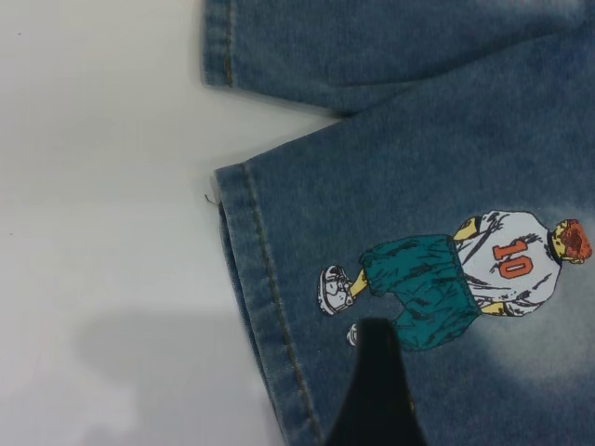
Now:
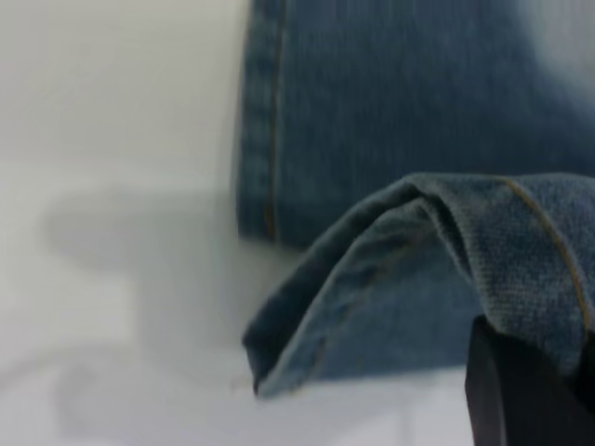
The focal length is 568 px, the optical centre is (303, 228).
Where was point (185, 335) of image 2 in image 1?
[202, 134]
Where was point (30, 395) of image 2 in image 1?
[92, 169]
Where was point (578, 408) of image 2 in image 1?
on the gripper
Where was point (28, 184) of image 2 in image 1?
[88, 31]
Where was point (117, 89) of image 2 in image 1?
out of view
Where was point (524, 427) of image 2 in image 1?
on the gripper
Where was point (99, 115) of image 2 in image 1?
out of view
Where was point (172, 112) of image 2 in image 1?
out of view
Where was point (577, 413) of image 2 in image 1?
on the gripper
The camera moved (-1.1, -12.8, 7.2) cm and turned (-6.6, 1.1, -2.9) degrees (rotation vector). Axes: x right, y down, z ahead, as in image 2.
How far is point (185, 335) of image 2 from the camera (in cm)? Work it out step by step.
In image 1: (202, 134)
Lens distortion: small
With the camera's turn undone = (202, 134) rotated by (6.6, -1.1, 2.9) degrees = (195, 59)
Disparity in y = 59 − 335 = -276 px
Pixels from centre = 59 − 228 = -169 px
Depth = (focal length × move down − pixels from centre × move ahead) / disparity = (568 × (-12.8) − (-169) × 7.2) / (-276) = (-7270.4 − (-1216.8)) / (-276) = -6053.6 / (-276) = 21.9 cm
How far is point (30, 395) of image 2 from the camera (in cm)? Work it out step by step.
In image 1: (92, 169)
Lens distortion: small
With the camera's turn undone = (92, 169) rotated by (6.6, -1.1, 2.9) degrees = (80, 90)
Disparity in y = 90 − 395 = -305 px
Pixels from centre = 90 − 228 = -138 px
Depth = (focal length × move down − pixels from centre × move ahead) / disparity = (568 × (-12.8) − (-138) × 7.2) / (-305) = (-7270.4 − (-993.6)) / (-305) = -6276.8 / (-305) = 20.6 cm
